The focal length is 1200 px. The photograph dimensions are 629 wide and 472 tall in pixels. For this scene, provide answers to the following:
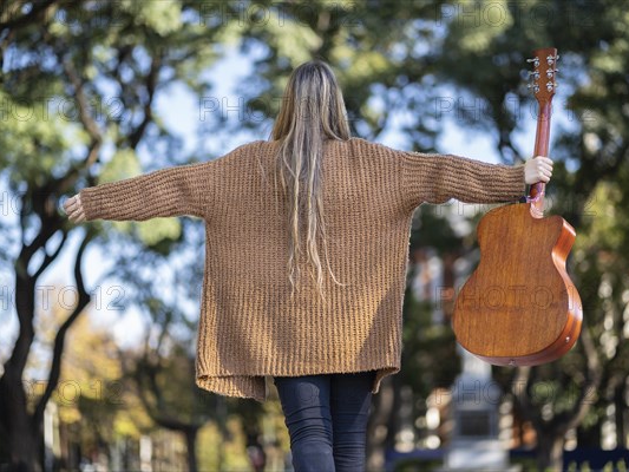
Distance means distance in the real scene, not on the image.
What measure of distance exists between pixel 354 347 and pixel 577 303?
94cm

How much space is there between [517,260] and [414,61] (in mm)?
13507

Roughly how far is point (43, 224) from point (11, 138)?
333 cm

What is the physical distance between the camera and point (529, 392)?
2284 centimetres

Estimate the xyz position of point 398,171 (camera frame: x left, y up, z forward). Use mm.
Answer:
(-327, 251, 4687)

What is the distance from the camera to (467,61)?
17.2 meters

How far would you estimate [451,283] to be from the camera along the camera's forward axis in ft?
134

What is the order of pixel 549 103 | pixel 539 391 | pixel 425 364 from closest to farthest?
pixel 549 103
pixel 539 391
pixel 425 364

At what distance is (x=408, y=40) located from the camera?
17.6 metres

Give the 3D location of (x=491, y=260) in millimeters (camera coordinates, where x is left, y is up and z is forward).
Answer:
(-738, -101, 5004)

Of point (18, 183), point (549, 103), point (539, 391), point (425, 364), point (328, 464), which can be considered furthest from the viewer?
point (425, 364)

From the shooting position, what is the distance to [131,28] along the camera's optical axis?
46.4ft

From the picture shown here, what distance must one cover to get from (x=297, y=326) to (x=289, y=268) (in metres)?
0.22

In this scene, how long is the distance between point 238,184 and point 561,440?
17.9 metres

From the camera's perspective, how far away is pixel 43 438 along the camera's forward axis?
17.4 metres

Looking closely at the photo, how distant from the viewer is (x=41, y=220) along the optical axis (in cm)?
1572

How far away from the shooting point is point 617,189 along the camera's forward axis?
19.4 m

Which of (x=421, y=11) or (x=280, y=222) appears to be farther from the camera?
(x=421, y=11)

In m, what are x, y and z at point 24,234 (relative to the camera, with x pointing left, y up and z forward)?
(3.85, 0.02, 15.92)

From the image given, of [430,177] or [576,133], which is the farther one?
[576,133]

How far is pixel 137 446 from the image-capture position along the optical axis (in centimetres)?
2855

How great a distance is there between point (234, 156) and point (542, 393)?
21.3 metres
